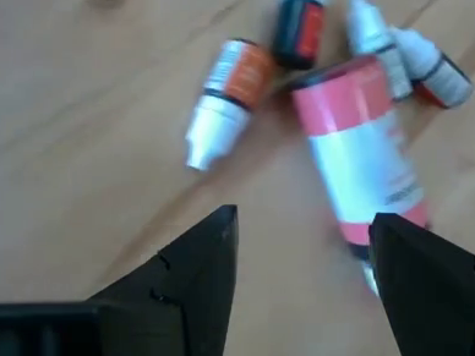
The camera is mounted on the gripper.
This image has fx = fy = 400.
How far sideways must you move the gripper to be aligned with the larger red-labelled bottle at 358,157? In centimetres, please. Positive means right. +2.1
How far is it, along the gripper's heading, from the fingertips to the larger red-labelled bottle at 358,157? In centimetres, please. 3.7
